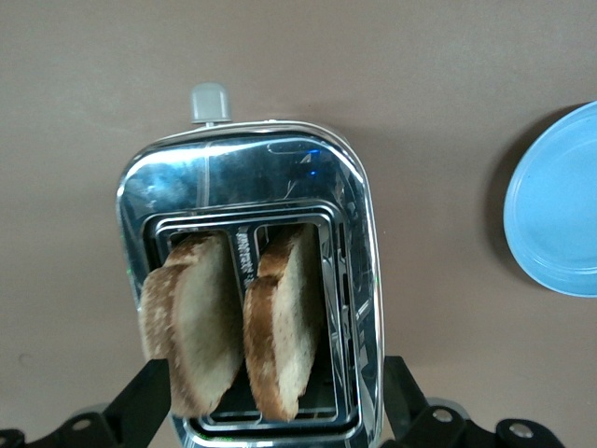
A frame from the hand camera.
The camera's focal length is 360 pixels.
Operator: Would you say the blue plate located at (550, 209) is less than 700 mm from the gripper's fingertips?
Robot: Yes
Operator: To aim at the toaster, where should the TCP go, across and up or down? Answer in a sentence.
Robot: To face the toaster head-on, the hand should translate 21 mm left and 84 mm up.
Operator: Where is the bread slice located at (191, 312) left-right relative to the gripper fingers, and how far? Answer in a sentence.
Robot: The sideways correction needed to align the end effector with the bread slice located at (191, 312) is 49 mm left.
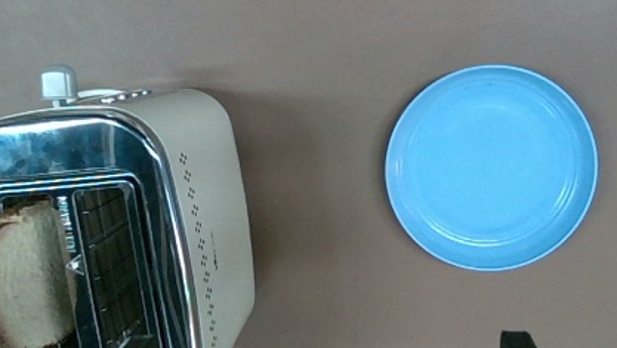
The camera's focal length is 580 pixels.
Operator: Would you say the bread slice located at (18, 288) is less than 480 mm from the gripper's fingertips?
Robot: Yes
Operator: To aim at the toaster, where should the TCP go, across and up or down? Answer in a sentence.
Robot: To face the toaster head-on, the hand should translate 147 mm left and 17 mm up.
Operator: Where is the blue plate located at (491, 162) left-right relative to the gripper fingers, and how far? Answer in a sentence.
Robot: The sideways correction needed to align the end effector with the blue plate is 127 mm right.
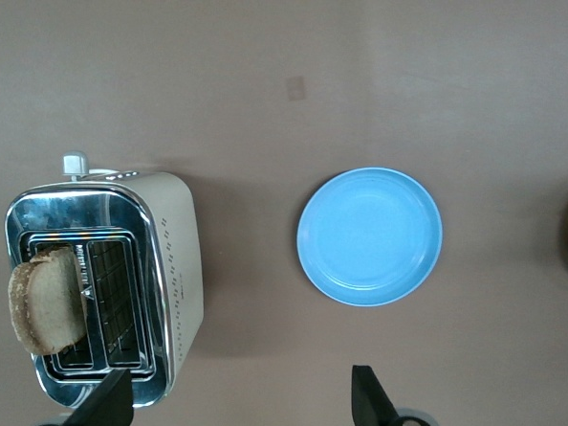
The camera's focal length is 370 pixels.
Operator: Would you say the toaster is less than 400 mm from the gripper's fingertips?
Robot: Yes
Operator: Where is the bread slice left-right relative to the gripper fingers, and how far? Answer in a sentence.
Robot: The sideways correction needed to align the end effector with the bread slice is 198 mm left.
